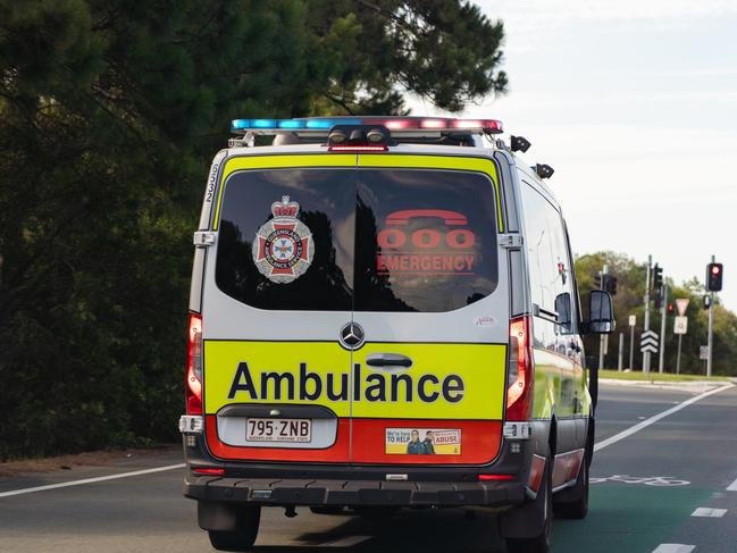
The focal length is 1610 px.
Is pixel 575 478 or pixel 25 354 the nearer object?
pixel 575 478

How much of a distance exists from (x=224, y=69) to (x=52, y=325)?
6425 millimetres

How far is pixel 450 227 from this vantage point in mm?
9328

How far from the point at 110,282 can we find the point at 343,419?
13.7 metres

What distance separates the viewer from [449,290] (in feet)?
30.4

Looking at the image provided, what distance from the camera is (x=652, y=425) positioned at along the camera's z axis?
94.2 ft

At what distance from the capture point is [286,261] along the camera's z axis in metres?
9.46

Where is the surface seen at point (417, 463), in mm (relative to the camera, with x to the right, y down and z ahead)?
(280, 1073, 9203)

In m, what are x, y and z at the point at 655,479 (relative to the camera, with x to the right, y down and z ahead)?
(3.02, 2.14, 16.89)

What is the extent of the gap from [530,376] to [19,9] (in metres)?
7.74

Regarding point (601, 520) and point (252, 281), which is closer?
point (252, 281)

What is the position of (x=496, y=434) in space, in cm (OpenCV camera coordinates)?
(73, 90, 919)

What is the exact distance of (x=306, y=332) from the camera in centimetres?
935

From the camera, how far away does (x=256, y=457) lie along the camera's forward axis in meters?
9.34

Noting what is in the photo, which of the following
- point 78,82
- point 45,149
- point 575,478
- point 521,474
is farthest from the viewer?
point 45,149

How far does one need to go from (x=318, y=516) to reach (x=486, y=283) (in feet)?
12.8

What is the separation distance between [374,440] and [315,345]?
643mm

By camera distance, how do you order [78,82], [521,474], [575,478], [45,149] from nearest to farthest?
1. [521,474]
2. [575,478]
3. [78,82]
4. [45,149]

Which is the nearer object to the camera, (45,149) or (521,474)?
(521,474)

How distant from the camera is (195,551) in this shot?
10.2 meters

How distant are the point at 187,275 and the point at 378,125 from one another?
13343mm

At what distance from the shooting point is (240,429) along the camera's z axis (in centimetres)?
936

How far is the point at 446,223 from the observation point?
9.33m
